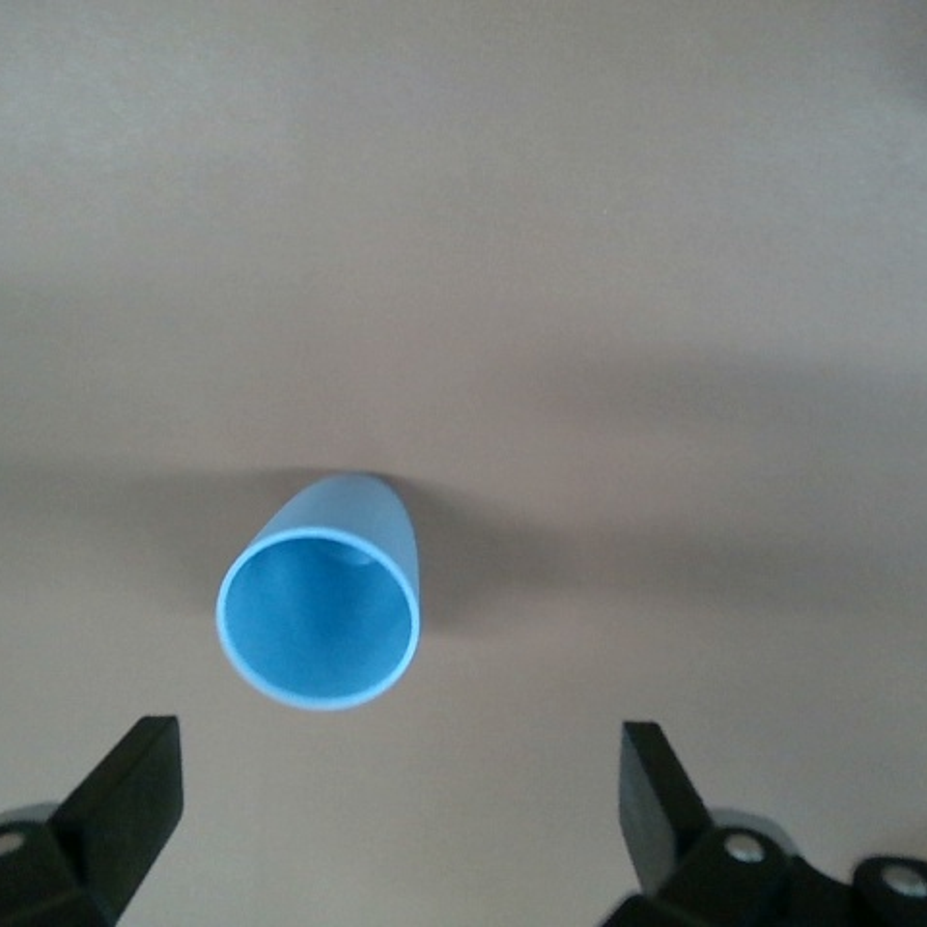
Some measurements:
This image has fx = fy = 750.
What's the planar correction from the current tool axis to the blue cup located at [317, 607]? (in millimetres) Left 54 millimetres, then down 30 millimetres
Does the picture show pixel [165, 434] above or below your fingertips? Above
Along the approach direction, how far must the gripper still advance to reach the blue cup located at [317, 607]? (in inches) 7.5 inches
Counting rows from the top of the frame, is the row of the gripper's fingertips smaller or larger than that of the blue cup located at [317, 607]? Larger
